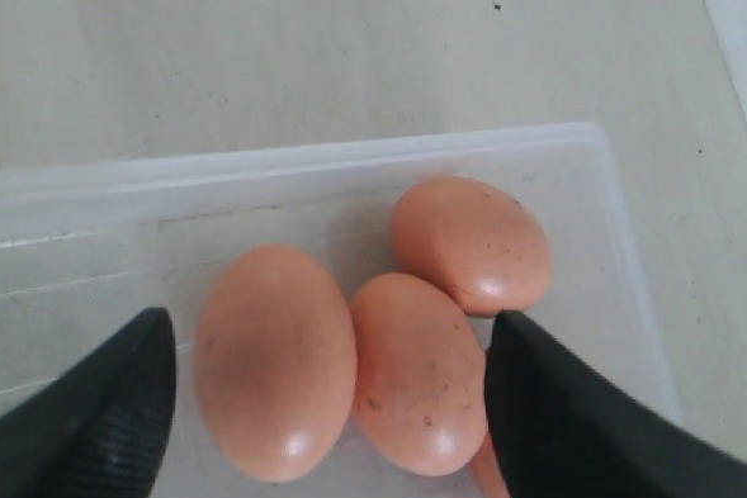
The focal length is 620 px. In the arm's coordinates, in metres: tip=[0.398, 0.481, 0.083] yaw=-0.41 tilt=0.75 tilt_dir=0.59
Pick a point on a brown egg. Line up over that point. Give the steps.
Brown egg: pixel (274, 345)
Spot straight below the gripper: (278, 349)
Offset right in the image ≈ 0.000 m
Offset up in the image ≈ 0.001 m
Image right, in the arm's axes = (cos(yaw), sin(yaw)) = (cos(-0.41), sin(-0.41)) = (0.917, -0.399)
Image up, in the arm's axes = (-sin(yaw), cos(yaw)) = (0.399, 0.917)
Move = offset right * image right + offset up * image up = 0.000 * (0.917, -0.399) + 0.001 * (0.399, 0.917) = (0.000, 0.001) m
Target = tip + move = (0.398, 0.481) + (0.000, 0.001) = (0.398, 0.482) m
Distance to move = sqrt(0.000^2 + 0.001^2) = 0.001 m
Lined up before the move (within 0.02 m)? 0.001 < 0.02, so yes
